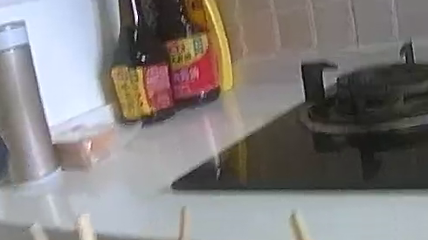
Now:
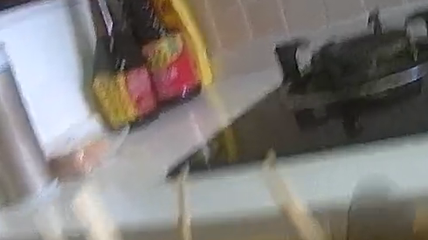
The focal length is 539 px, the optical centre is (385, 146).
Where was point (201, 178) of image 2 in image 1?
[207, 196]
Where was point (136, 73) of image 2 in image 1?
[156, 69]
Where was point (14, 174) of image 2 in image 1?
[18, 154]
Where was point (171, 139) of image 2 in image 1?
[183, 141]
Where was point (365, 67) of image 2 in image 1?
[391, 101]
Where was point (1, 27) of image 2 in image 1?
[25, 0]
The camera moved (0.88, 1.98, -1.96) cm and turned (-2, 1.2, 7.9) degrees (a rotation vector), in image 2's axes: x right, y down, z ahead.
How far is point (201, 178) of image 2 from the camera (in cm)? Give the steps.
Match in image 1: (207, 196)
Lens distortion: too large to triangulate
Depth by eye ≈ 47.7 cm
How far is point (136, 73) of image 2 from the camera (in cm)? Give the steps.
Match in image 1: (156, 69)
Lens distortion: too large to triangulate
Depth by eye ≈ 78.9 cm
